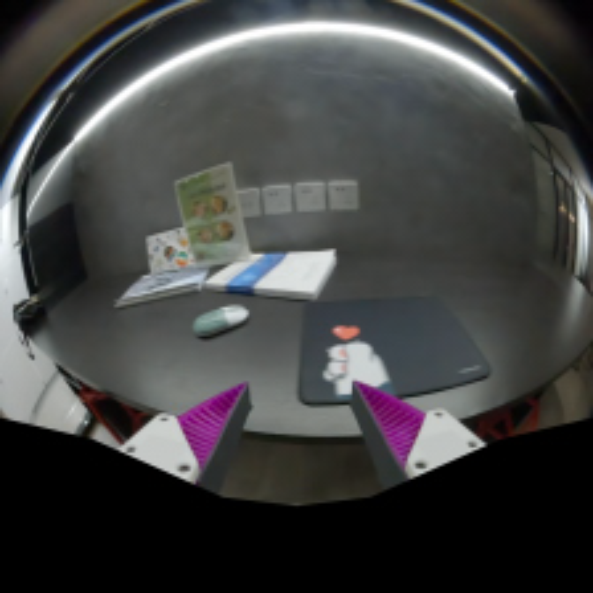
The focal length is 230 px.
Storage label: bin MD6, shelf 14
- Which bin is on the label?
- Bin MD6
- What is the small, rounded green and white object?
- Mouse
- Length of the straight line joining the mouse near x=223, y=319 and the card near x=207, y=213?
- The distance separating the mouse near x=223, y=319 and the card near x=207, y=213 is roughly 409 mm.
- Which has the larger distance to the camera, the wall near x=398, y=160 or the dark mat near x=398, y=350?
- Of the wall near x=398, y=160 and the dark mat near x=398, y=350, the more distant from the viewpoint is the wall.
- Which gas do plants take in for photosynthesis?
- Carbon dioxide
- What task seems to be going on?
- A gripper seems to be getting ready to handle items on a desk.
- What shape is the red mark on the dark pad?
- It is shaped like a heart.
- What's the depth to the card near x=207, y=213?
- Looking through the camera, the card near x=207, y=213 is about 650 mm away.
